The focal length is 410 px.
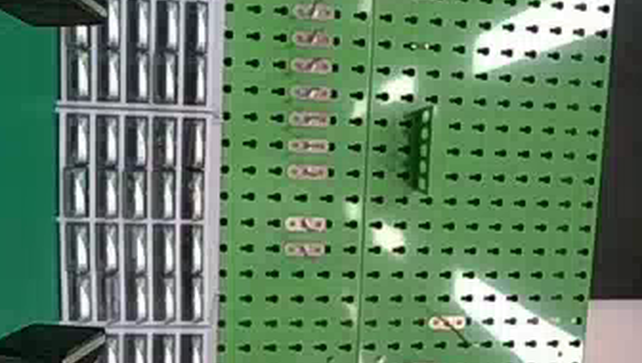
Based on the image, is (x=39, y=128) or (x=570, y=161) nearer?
(x=39, y=128)

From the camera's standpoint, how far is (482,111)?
0.83m

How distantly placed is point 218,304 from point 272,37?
20.45 inches

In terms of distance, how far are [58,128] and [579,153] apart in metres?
0.95

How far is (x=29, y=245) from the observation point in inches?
20.78

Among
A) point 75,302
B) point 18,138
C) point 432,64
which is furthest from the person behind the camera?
point 432,64

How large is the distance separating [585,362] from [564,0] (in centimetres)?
84.9

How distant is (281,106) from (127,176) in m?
0.31

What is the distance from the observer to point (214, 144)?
2.262 ft

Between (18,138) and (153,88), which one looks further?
(153,88)

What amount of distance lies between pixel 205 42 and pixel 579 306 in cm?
89.9

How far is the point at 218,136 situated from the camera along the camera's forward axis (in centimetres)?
71.9

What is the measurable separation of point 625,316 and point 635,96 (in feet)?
1.74

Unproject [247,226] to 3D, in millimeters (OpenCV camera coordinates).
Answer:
(-141, 85, 784)

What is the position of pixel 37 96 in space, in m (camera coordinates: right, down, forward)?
(-0.382, -0.114, 0.534)

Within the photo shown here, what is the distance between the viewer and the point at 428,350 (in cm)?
85.2

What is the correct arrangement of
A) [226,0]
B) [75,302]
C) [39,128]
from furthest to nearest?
[226,0], [75,302], [39,128]

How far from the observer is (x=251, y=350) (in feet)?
2.65

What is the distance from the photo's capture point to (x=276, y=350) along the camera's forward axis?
81.4 centimetres

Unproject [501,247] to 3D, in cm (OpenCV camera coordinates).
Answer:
(36.7, 13.4, 85.4)

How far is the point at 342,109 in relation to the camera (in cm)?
79.1

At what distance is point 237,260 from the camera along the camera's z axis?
78.8 cm

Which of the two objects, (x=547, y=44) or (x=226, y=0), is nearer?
(x=226, y=0)
